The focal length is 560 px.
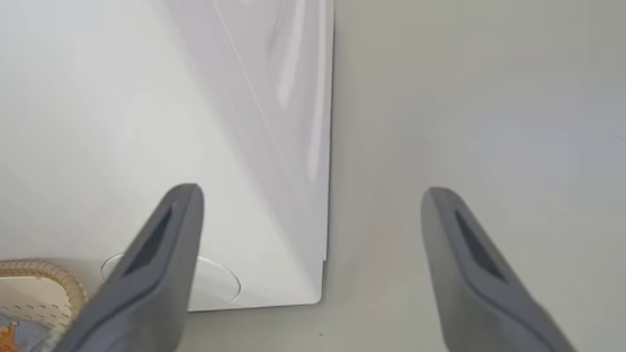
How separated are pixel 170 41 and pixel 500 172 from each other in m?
0.346

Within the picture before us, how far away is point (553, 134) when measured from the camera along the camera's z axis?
0.500 m

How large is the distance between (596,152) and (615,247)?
3.65 inches

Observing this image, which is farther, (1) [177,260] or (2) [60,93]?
(2) [60,93]

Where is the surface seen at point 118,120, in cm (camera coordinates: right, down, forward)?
(-9.9, -2.8, 27.8)

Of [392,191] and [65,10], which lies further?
[392,191]

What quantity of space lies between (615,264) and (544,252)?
0.158 feet

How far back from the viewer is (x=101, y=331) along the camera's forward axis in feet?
0.241

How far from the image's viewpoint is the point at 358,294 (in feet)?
1.503

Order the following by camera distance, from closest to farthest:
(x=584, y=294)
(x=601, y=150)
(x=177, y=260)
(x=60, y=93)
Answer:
(x=177, y=260), (x=60, y=93), (x=584, y=294), (x=601, y=150)

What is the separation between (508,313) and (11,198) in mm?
342

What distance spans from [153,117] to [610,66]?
1.483 feet

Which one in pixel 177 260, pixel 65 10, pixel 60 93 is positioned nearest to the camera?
pixel 177 260

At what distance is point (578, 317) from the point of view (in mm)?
403

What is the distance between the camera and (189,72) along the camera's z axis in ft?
0.819

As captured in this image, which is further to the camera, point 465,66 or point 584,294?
point 465,66

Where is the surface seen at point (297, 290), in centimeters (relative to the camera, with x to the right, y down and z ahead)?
(-1.2, 8.4, 42.1)

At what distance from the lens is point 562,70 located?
54.3cm

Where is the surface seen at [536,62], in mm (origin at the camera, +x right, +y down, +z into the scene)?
(227, -115, 558)

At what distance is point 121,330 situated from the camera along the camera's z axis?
75mm

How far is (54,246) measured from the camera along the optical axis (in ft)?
1.274

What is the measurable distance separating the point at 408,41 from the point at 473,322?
581 millimetres

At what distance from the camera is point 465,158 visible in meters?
0.510
